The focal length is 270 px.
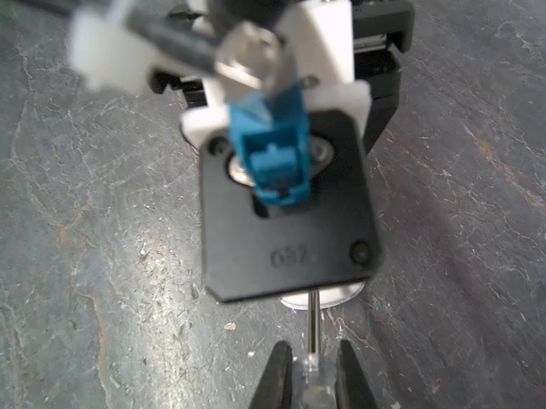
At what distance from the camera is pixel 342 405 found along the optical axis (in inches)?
2.51

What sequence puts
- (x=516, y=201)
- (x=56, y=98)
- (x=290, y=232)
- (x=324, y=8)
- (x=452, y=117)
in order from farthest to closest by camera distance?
(x=56, y=98), (x=452, y=117), (x=516, y=201), (x=324, y=8), (x=290, y=232)

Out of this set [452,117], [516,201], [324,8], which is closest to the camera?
[324,8]

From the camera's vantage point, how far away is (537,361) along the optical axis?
0.136 meters

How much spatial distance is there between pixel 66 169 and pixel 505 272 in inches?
12.25

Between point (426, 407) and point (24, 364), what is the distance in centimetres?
22.4

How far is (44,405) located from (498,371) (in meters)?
0.249

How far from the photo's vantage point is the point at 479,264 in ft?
0.521

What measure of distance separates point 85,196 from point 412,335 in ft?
0.765

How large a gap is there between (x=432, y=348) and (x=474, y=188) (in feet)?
0.355

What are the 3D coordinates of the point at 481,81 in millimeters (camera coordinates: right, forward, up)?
(179, 211, 99)

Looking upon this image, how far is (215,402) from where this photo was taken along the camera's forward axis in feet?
0.507

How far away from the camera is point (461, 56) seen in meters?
0.223

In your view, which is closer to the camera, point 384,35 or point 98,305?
point 384,35

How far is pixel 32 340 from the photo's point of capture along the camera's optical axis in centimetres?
18.1

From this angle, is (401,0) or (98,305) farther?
(98,305)

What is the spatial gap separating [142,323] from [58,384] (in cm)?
4.9

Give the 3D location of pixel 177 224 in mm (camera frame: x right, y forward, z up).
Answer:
(-63, 197, -13)

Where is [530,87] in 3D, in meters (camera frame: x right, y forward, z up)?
(0.219, 0.203, 0.094)

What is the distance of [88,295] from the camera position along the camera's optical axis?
18.7 cm

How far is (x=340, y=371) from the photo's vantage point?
72 mm

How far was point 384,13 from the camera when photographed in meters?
0.091

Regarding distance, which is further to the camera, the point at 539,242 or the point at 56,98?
the point at 56,98
